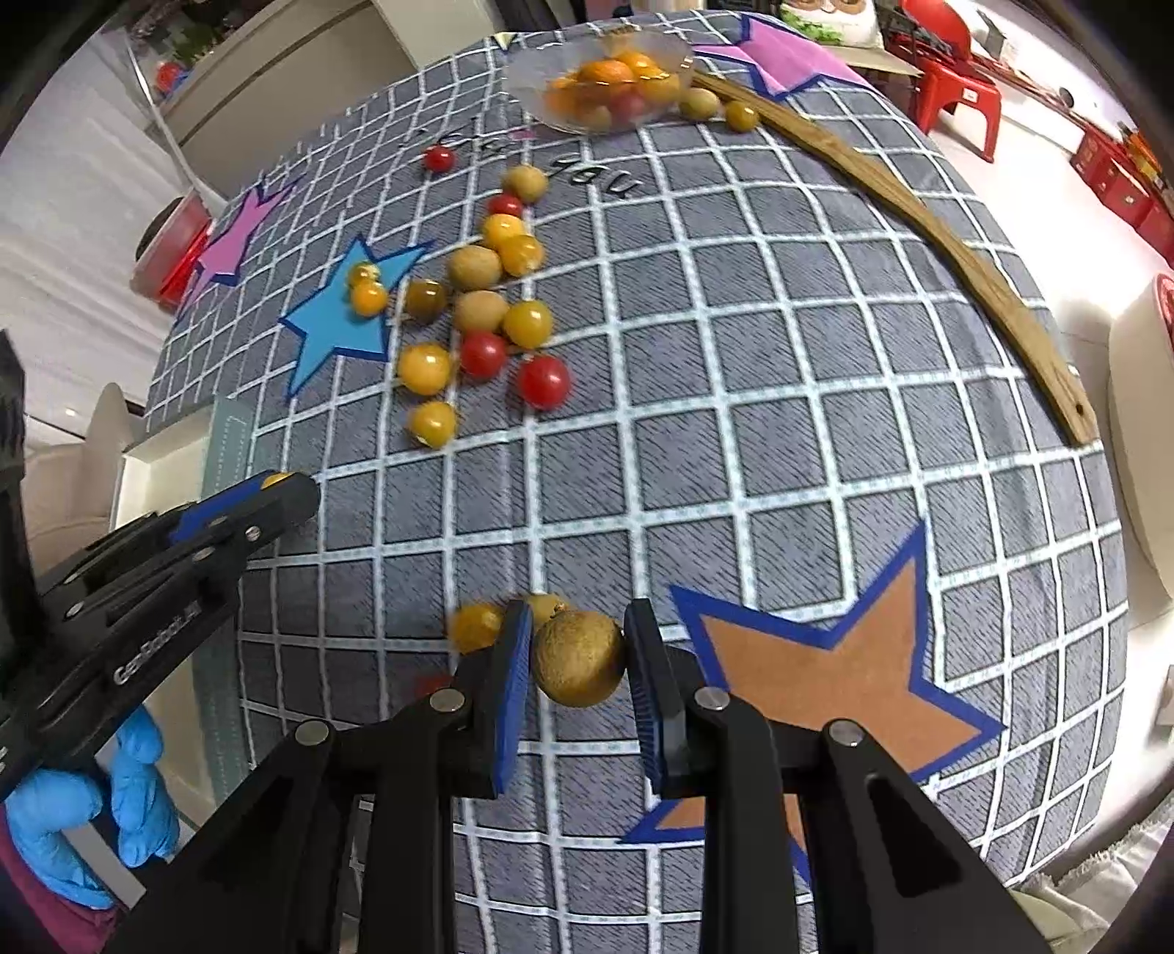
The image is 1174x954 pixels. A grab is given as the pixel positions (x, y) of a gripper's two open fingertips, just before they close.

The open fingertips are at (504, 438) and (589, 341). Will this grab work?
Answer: Yes

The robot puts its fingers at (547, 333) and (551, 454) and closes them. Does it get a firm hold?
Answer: No

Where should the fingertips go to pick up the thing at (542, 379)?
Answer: [[506, 419], [593, 360]]

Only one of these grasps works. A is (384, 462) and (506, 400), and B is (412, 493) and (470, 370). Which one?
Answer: A

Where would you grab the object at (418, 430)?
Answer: [[382, 453], [507, 403]]

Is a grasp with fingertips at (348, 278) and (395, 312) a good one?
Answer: Yes

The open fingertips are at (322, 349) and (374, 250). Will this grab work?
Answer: No

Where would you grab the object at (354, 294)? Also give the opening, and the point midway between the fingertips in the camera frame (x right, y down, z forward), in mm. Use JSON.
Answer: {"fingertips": [[343, 316], [399, 272]], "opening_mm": 43, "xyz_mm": [-122, -122, 227]}

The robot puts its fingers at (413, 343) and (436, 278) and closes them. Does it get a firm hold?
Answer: Yes

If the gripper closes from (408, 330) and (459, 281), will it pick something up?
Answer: No

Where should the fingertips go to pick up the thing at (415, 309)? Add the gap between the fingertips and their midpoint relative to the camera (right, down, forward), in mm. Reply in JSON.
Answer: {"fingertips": [[426, 340], [437, 280]], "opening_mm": 40, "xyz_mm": [-75, -99, 210]}

